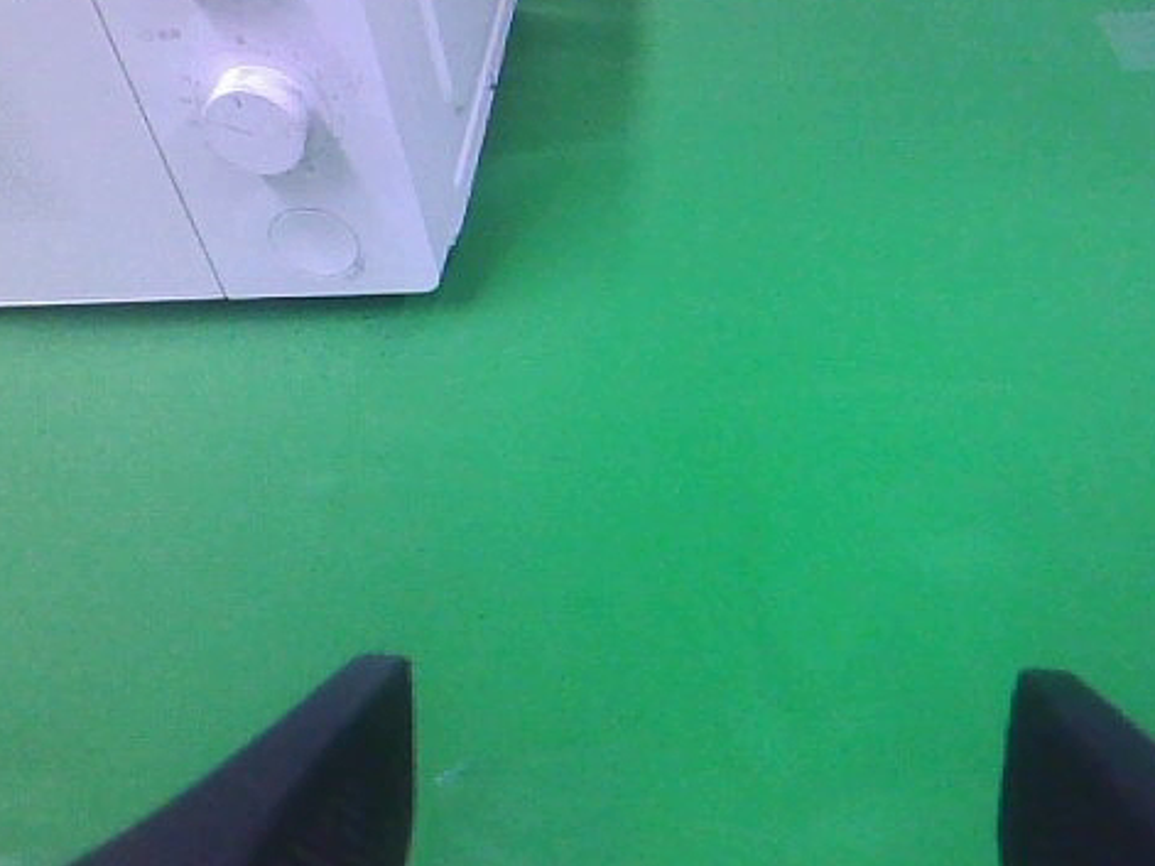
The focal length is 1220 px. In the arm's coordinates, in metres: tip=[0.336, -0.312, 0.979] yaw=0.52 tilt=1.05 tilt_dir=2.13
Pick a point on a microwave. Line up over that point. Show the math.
Microwave: pixel (207, 84)
Spot straight below the gripper: below the picture
Gap right in the picture ≈ -0.190 m
Gap up in the picture ≈ 0.332 m
Picture right, in the arm's axes = (cos(yaw), sin(yaw)) = (cos(0.52), sin(0.52)) = (0.868, 0.497)
Picture up, in the arm's axes = (-sin(yaw), cos(yaw)) = (-0.497, 0.868)
Move = gap right × picture right + gap up × picture up = -0.190 × (0.868, 0.497) + 0.332 × (-0.497, 0.868) = (-0.330, 0.194) m
Target = tip + move = (0.336, -0.312) + (-0.330, 0.194) = (0.006, -0.118) m
Distance to move = √((-0.330)² + 0.194²) = 0.383 m
Lined up before the move (within 0.02 m)? 0.383 ≥ 0.02, so no
